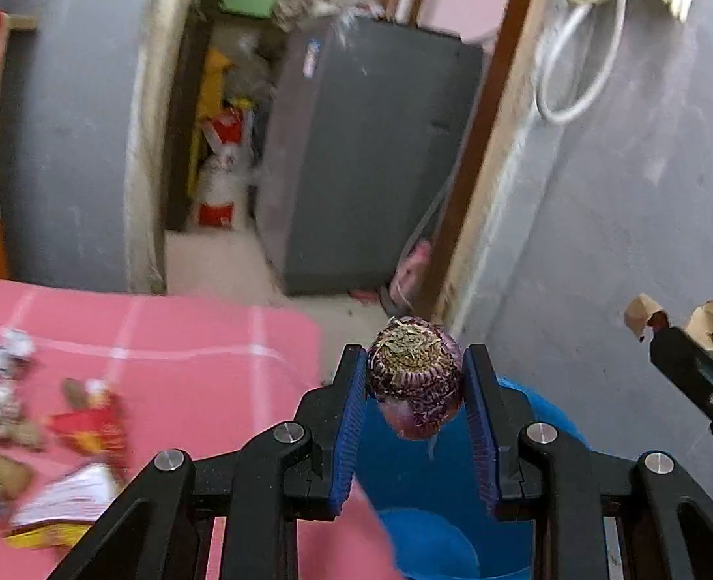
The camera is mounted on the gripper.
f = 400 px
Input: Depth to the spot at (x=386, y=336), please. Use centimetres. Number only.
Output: 12.2
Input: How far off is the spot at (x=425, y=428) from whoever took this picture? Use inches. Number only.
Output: 4.4
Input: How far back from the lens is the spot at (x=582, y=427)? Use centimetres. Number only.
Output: 70.9
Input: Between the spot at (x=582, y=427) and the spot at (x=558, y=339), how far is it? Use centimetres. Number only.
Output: 20.5
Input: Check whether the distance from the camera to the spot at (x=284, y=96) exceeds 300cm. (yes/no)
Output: No.
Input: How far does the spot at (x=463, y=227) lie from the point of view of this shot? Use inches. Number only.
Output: 35.3
